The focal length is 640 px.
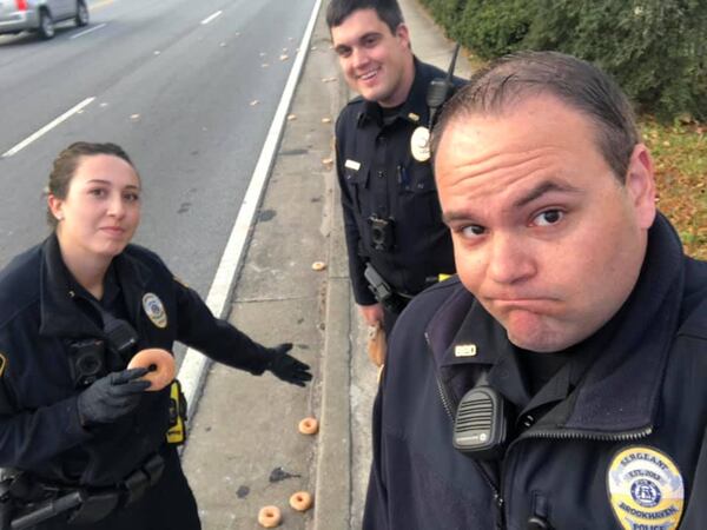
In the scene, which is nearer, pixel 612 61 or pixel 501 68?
pixel 501 68

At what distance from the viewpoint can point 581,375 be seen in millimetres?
1116

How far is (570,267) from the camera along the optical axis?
40.4 inches

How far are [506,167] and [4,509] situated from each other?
6.51 ft

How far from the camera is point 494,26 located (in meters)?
8.43

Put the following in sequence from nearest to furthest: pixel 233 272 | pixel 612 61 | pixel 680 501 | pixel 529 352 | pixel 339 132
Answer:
pixel 680 501 → pixel 529 352 → pixel 339 132 → pixel 233 272 → pixel 612 61

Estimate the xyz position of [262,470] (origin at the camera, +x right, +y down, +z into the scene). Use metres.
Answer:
(-0.47, 1.06, 3.30)

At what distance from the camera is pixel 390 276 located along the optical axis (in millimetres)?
2961

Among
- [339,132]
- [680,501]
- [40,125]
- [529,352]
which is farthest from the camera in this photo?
[40,125]

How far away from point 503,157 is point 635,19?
5.69 meters

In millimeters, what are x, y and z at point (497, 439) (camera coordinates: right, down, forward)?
(259, 314, 1146)

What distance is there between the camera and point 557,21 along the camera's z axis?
22.1 feet

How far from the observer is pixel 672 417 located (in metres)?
1.01

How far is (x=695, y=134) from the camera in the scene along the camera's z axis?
591 centimetres

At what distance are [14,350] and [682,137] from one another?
585 centimetres

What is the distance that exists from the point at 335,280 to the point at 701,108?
13.1ft

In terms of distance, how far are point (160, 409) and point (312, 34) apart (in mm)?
14269

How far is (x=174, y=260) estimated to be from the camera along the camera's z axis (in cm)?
541

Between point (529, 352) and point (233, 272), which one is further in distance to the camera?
point (233, 272)

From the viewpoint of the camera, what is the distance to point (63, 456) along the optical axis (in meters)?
2.04

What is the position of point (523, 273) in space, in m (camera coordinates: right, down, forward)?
(0.28, 0.01, 1.04)

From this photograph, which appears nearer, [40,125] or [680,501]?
[680,501]

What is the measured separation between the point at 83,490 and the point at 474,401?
1479 mm
